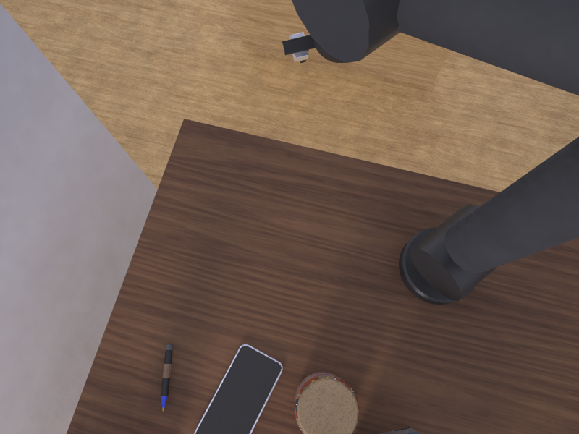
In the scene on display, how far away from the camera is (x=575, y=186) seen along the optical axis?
1.076 feet

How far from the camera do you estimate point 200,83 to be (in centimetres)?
182.7

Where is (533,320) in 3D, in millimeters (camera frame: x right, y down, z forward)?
(398, 168, 718)

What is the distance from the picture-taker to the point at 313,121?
1.768 m

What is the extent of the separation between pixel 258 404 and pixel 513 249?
440 mm

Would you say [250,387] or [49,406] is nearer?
[250,387]

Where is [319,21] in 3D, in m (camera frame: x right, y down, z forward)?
(0.023, -0.148, 0.333)

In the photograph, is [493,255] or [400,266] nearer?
[493,255]

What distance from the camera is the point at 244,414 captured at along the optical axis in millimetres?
675

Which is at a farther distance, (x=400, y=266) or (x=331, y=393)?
(x=400, y=266)

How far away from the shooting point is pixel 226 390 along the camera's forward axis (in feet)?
2.247

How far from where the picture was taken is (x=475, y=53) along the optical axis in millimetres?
284

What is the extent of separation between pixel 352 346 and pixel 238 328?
186mm

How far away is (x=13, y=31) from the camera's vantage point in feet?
2.262

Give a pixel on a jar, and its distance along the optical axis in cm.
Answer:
[326, 405], 57.2 cm

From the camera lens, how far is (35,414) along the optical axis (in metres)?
1.021

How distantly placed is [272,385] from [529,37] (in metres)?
0.592

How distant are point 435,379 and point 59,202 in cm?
79.3

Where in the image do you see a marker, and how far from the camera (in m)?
(166, 374), 0.690 m
